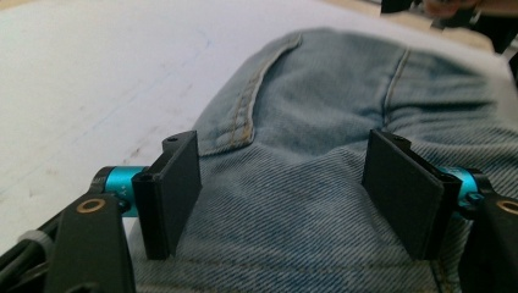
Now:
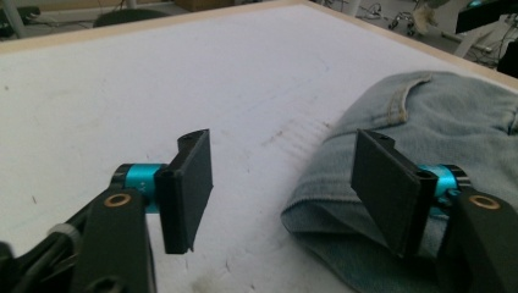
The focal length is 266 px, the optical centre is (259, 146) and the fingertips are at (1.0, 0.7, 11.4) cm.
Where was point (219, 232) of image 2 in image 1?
out of view
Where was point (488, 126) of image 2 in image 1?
[359, 113]
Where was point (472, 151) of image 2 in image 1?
[330, 175]
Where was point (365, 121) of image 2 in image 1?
[209, 138]
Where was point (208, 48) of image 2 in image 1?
[41, 41]
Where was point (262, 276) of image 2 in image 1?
out of view
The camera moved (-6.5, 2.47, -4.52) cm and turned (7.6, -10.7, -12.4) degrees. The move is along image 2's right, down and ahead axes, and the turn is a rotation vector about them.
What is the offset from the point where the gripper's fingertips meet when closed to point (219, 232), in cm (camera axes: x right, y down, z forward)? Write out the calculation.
Same point in image 1: out of view, so can't triangulate
Depth by eye ≈ 15.2 cm
Right of the camera = (x - centre x) · depth / focal length = (219 - 259) · 15.2 / 266 = -2.3 cm
Down from the camera = (y - centre y) · depth / focal length = (232 - 146) · 15.2 / 266 = 4.9 cm
Offset = (right, down, depth) - fingertips = (-2.3, 4.9, 15.2) - (1.0, 0.7, 11.4) = (-3.3, 4.2, 3.8) cm
Between the fingers? no
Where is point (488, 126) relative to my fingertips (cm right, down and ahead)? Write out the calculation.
Same point in image 1: (359, 113)
Lens distortion: small
Corrected for the turn = (359, 113) rotated by (-7.6, 10.7, 12.4) degrees = (422, 177)
Shift in x = 422 - 488 = -66 px
Pixels from centre = 422 - 259 = 163 px
Depth = (focal length · move right - pixels from centre · move ahead) / shift = (266 · (-6.5) - 163 · (-4.52)) / (-66) = (-1729 - (-736.76)) / (-66) = -992.24 / (-66) = 15.0 cm
Right of the camera ≈ 13.1 cm
Down from the camera ≈ -1.1 cm
Offset = (right, down, depth) - fingertips = (13.1, -1.1, 15.0) - (1.0, 0.7, 11.4) = (12.1, -1.8, 3.6) cm
Between the fingers? no
